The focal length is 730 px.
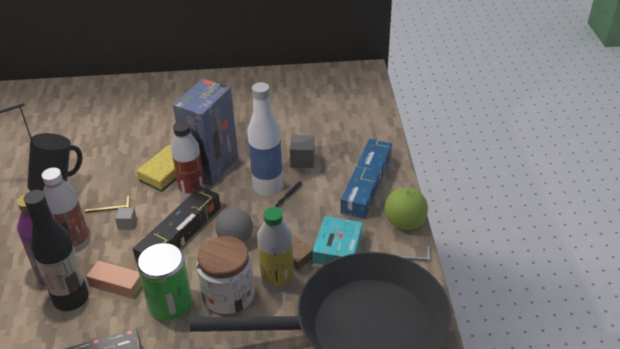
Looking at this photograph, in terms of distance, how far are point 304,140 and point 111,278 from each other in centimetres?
46.5

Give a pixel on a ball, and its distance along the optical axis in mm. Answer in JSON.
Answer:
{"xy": [234, 224], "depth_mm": 1273}

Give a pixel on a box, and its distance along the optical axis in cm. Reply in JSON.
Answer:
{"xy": [182, 221], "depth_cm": 131.2}

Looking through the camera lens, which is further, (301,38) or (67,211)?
(301,38)

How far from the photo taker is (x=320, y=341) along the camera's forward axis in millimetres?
1154

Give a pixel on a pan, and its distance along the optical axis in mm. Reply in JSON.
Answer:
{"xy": [359, 307], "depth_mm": 1203}

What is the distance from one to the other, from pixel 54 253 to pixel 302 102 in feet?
2.287

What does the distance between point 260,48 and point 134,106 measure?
32.3cm

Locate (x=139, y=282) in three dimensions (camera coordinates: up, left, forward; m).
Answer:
(-0.182, 0.288, 1.238)

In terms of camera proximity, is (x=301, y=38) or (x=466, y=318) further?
(x=466, y=318)

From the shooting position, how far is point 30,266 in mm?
1289

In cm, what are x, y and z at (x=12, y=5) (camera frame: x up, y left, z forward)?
(36.9, 65.1, 160.6)

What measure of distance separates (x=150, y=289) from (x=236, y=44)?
2.455 ft

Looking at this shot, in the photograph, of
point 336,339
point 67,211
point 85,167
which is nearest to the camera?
point 336,339

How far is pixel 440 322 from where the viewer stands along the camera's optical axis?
1.151 metres

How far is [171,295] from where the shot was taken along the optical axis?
3.786ft

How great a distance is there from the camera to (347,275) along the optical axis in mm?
1238

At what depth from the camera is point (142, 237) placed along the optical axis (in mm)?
1336

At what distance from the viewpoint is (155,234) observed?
1.289 m

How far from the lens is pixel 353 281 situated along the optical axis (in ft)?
4.077
